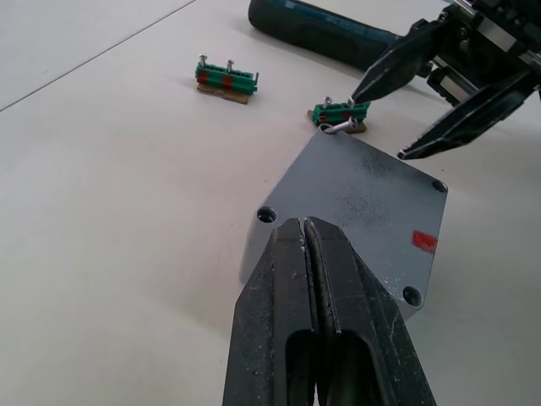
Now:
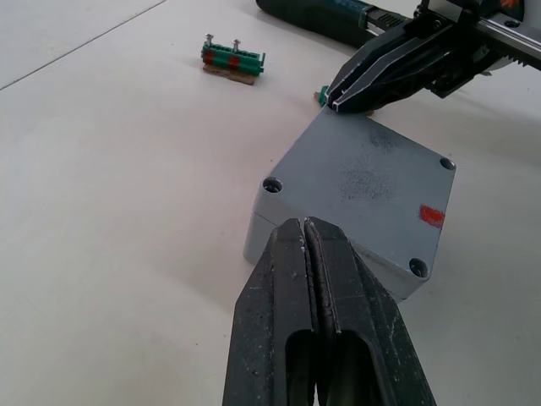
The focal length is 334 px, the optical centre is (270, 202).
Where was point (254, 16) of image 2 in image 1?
[246, 34]
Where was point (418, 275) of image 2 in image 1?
[411, 303]
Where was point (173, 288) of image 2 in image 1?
[169, 315]
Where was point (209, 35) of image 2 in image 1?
[203, 56]
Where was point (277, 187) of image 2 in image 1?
[272, 216]
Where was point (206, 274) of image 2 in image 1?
[202, 299]
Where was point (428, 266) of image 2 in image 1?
[421, 294]
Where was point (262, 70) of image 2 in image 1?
[256, 89]
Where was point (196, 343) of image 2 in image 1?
[192, 371]
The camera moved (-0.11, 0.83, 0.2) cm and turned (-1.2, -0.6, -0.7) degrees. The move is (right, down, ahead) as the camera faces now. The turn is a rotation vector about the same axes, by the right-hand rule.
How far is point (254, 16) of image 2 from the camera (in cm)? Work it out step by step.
Same point in image 1: (246, 34)
Lens distortion: small
With the camera's turn undone = (246, 34) rotated by (1.2, 0.6, 0.7) degrees = (251, 25)
Shift in y = 25 - 16 = 9 px, too small to triangulate
Depth ~ 30.6 cm
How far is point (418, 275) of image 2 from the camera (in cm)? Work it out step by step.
Same point in image 1: (411, 303)
Lens distortion: small
With the camera's turn undone = (411, 303) rotated by (1.2, 0.6, 0.7) degrees = (413, 298)
Shift in y = 298 - 275 = 23 px
Pixels from centre = 298 - 202 = 96 px
Depth = (focal length * move down - pixels from centre * move ahead) / shift = (334 * 0.83 - 96 * 0.2) / 23 = (277.22 - 19.2) / 23 = 258.02 / 23 = 11.2 cm
